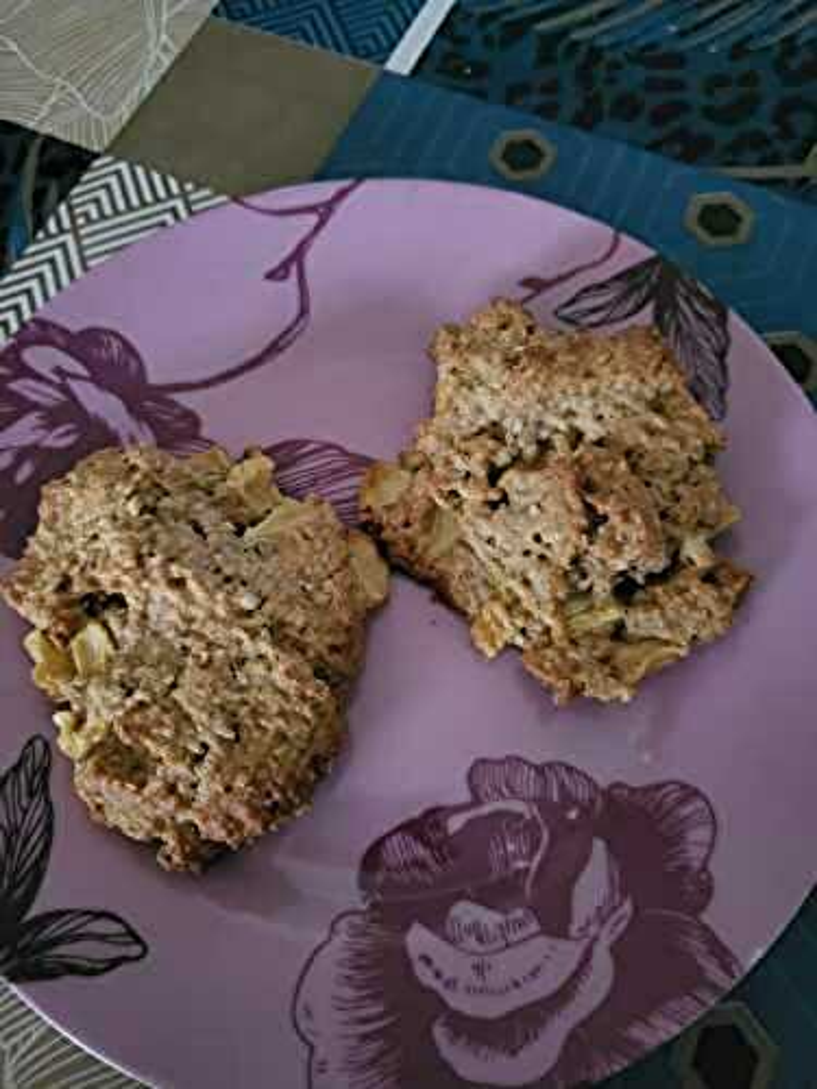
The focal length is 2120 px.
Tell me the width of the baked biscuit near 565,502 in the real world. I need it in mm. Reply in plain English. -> The baked biscuit near 565,502 has a width of 90 millimetres.
